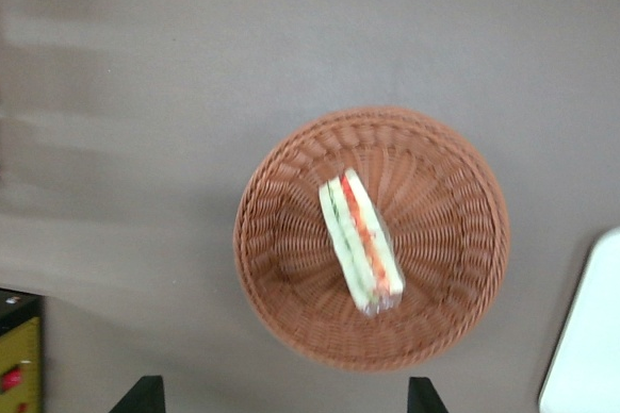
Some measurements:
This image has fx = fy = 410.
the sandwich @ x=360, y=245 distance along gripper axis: 9.5 in
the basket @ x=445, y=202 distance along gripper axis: 12.5 in
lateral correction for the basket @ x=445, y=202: right
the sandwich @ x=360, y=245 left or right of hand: right
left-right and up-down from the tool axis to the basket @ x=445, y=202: 6.1 in right; 2.1 in up
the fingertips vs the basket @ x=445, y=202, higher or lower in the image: lower
